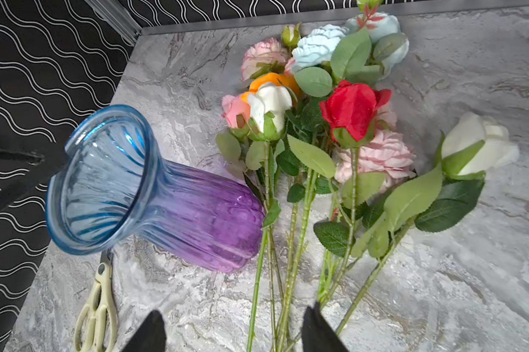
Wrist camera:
Operator: If you're looking at the scissors at (98, 313) in the image and want to look at the blue-to-purple vase at (181, 211) next, which way do you shift your gaze, right or left?
Robot: right
Operator: If a perception system reported the scissors at (98, 313)'s side relative to the gripper in the camera view with left and right swapped by a bug, which side would it report, right or left?
Robot: right
Operator: If the image is revealed gradually from the bottom up, which of the scissors at (98, 313) or the blue-to-purple vase at (181, 211) appears last?
Robot: the blue-to-purple vase
Operator: Is the horizontal gap from the blue-to-purple vase at (181, 211) to the right edge bigger than half the image width?
Robot: yes
